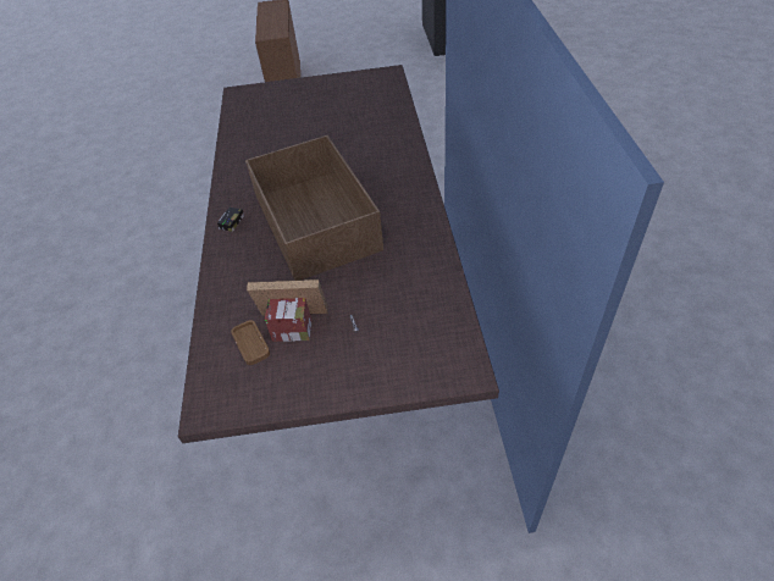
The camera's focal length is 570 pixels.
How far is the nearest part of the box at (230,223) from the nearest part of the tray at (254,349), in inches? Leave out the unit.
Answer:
11.6
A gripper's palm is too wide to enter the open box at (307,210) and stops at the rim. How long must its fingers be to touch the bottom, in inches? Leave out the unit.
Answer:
4.3
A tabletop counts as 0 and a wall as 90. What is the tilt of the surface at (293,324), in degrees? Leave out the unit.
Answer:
88
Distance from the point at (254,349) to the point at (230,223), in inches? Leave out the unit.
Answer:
14.6
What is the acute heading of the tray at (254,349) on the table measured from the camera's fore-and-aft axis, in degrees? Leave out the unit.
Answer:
25
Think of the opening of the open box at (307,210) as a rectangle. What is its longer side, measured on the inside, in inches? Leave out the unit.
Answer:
12.3
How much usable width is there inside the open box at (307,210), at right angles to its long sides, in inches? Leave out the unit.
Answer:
7.8
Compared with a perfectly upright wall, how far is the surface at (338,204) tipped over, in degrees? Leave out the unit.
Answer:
90
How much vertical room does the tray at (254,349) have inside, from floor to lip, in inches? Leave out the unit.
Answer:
0.3
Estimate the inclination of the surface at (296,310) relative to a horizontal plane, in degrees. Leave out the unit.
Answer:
0
